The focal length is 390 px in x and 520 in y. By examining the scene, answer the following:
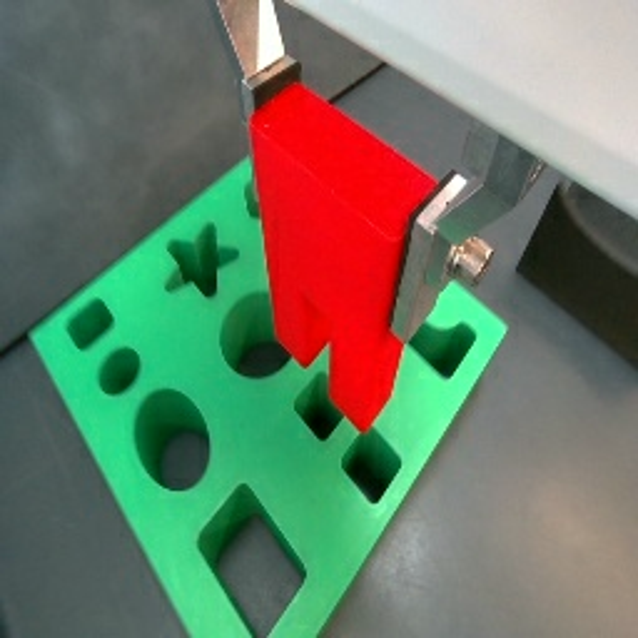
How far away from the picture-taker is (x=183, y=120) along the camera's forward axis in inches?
14.43

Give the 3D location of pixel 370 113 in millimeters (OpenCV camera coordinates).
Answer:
(67, -179, 446)

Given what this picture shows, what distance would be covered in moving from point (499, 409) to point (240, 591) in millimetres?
203

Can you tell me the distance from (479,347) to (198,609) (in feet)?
0.65

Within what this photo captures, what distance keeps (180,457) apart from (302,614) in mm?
127

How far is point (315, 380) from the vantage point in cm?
24.8

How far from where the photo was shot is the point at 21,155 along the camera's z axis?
0.30 meters

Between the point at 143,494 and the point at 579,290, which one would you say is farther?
the point at 579,290

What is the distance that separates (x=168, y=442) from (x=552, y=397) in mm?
284

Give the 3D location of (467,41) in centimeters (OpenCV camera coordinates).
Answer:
(2.6, -3.6, 6.6)

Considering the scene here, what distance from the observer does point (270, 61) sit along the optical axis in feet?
0.45

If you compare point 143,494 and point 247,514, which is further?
point 247,514

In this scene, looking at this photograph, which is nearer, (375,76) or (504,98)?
(504,98)

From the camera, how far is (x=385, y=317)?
13.3 centimetres

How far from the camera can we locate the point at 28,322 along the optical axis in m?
0.31

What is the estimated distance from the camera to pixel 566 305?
0.32m

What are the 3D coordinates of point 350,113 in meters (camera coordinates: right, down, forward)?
(0.044, -0.180, 0.447)

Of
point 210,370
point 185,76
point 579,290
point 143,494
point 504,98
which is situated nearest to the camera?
point 504,98

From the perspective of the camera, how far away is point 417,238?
10.8 cm

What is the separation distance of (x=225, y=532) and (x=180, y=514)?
0.04 meters

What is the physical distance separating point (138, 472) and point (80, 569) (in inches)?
2.92

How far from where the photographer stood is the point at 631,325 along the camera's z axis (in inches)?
11.36

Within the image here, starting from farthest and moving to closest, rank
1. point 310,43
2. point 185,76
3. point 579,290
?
1. point 310,43
2. point 185,76
3. point 579,290
